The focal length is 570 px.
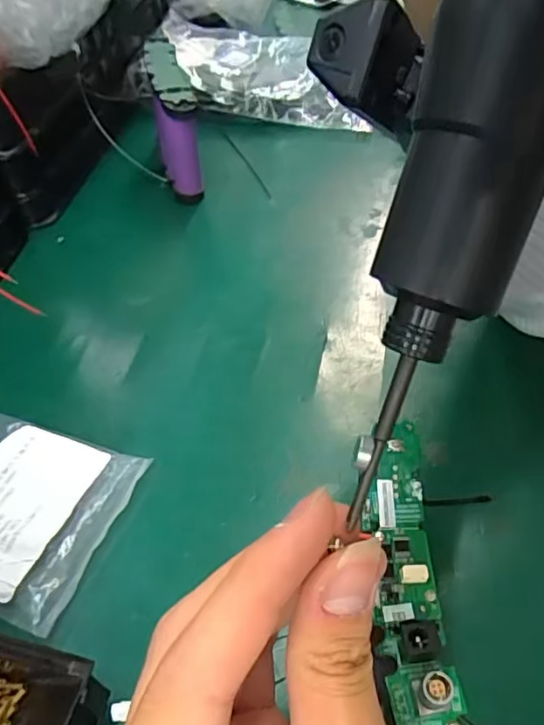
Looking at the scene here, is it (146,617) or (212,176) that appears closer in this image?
(146,617)

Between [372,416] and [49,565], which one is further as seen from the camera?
[372,416]

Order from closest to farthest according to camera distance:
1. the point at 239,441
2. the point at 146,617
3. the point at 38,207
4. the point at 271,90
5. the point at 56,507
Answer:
the point at 146,617 → the point at 56,507 → the point at 239,441 → the point at 38,207 → the point at 271,90

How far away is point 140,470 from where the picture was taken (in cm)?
31.2

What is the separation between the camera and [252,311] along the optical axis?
1.322 feet

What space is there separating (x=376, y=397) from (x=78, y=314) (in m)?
0.23

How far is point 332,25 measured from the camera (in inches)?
8.48

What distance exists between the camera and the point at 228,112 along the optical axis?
0.57m

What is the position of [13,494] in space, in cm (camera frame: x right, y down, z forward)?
(-13.3, 7.2, 30.4)

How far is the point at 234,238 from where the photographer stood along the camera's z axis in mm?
464

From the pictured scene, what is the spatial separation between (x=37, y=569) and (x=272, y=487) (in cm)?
12.1

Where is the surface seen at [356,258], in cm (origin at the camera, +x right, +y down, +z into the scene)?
(6.4, -7.2, 43.3)

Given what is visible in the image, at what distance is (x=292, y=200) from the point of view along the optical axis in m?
0.48

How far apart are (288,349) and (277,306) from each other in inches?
1.76

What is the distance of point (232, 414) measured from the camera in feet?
1.11

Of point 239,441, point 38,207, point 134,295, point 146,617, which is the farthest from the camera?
point 38,207

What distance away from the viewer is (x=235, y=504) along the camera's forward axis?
0.30 meters

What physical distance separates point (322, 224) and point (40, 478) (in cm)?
28.4

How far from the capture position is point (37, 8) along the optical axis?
423 mm

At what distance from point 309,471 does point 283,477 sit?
15 mm

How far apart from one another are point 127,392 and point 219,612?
26.5cm

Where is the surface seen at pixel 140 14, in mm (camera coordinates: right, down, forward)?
(-124, -332, 634)

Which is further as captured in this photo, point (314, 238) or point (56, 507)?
point (314, 238)
